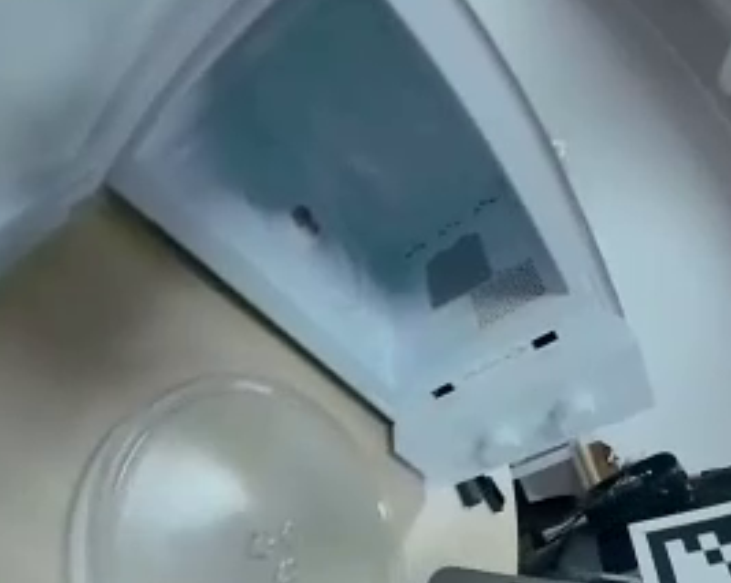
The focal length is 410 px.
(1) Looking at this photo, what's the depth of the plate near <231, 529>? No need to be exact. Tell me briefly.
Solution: I'd say 22 centimetres.
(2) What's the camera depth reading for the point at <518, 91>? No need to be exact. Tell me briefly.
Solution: It's roughly 24 centimetres from the lens.
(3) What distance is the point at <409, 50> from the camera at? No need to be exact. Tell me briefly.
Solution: Roughly 44 centimetres from the viewpoint.
